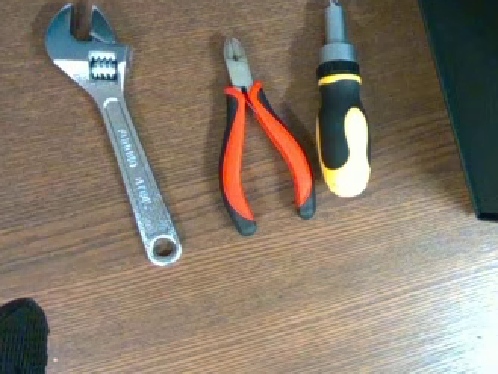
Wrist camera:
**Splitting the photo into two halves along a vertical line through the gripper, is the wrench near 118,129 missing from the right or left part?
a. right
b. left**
a

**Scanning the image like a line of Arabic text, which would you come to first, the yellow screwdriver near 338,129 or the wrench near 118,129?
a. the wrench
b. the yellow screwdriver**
b

